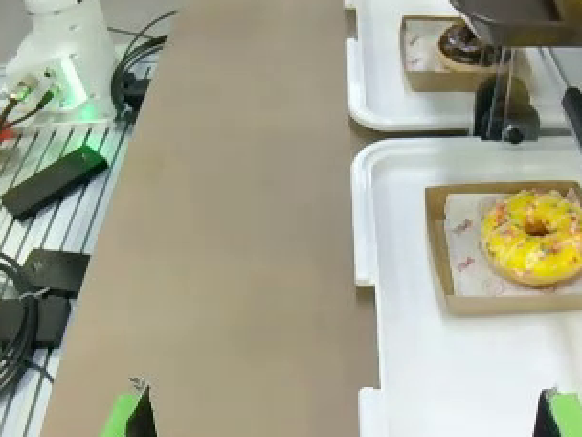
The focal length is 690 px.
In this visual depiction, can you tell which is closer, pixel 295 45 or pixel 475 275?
pixel 475 275

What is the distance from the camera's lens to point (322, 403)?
49.1cm

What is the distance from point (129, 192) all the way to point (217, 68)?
0.238 meters

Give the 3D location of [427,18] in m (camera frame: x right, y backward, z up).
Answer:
(0.173, -0.847, 0.254)

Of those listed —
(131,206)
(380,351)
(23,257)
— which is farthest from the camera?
(23,257)

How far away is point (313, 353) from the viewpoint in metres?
0.525

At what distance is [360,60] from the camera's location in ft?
2.581

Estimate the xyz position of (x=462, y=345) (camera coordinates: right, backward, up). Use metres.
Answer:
(0.129, -0.507, -0.096)

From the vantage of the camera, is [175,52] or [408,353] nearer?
[408,353]

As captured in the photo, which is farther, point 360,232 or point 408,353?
point 360,232

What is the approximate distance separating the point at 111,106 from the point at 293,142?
441mm

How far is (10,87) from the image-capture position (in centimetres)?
102.1

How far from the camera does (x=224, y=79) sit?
0.826 meters

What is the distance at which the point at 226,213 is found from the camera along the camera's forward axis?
651 millimetres

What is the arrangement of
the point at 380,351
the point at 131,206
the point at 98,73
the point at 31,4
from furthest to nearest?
the point at 98,73, the point at 31,4, the point at 131,206, the point at 380,351

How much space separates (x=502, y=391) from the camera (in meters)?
0.474

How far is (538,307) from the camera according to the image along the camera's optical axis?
1.696ft

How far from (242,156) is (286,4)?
35.1 centimetres

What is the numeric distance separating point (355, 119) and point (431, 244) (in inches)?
7.08

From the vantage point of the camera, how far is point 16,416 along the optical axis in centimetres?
67.3

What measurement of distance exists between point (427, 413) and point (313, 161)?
0.305 m

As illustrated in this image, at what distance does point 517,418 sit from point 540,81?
42.0cm

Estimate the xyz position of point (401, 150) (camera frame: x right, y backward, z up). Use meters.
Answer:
(0.104, -0.652, 0.065)
